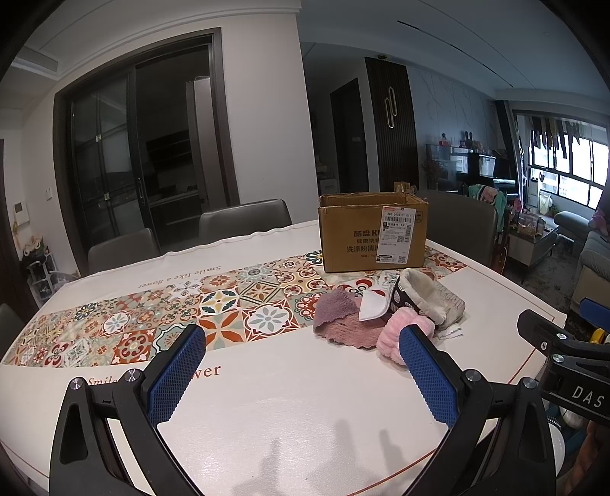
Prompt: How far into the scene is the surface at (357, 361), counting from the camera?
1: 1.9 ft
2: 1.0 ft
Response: 2

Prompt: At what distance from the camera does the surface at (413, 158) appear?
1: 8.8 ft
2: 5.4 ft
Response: 1

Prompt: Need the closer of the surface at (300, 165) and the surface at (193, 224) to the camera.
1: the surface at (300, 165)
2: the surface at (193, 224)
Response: 1

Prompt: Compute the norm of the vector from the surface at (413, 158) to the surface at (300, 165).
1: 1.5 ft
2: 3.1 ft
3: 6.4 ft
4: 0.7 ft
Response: 3

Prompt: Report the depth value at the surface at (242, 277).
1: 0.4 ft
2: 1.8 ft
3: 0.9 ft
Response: 2

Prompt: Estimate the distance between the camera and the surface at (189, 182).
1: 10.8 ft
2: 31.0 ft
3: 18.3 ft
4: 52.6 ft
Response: 1

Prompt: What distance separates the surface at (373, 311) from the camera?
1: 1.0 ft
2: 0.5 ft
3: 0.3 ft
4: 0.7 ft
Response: 1

